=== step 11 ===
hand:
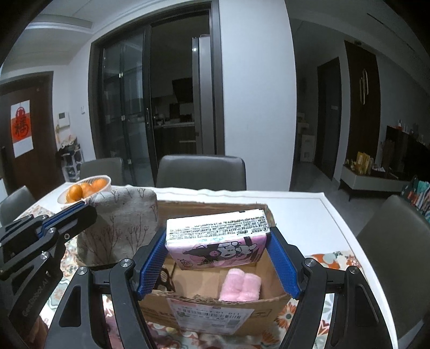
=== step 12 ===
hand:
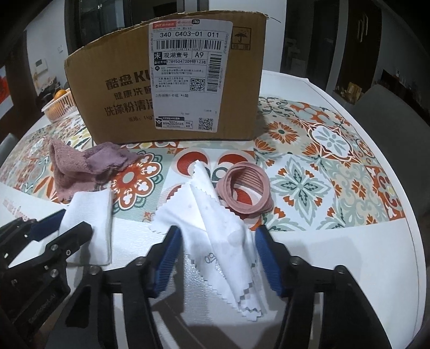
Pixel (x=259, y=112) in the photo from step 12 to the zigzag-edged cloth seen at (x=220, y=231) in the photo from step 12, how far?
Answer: around 8.4 in
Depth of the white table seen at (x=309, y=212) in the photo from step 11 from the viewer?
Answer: around 17.5 in
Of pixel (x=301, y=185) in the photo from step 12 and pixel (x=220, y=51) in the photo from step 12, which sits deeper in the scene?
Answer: pixel (x=301, y=185) in the photo from step 12
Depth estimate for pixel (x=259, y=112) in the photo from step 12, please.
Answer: around 9.8 in
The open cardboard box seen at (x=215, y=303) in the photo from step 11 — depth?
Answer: around 4.1 in
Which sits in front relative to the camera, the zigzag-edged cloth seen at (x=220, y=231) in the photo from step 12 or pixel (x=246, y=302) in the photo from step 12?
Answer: pixel (x=246, y=302) in the photo from step 12
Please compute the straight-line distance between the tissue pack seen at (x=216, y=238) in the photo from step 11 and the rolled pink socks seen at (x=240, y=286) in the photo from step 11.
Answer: around 5.8 in
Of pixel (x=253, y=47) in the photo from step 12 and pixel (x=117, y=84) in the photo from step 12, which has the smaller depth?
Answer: pixel (x=253, y=47) in the photo from step 12
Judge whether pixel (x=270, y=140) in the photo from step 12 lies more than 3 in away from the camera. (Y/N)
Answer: Y
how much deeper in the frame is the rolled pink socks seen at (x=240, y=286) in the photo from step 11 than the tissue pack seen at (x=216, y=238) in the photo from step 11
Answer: around 3.8 in
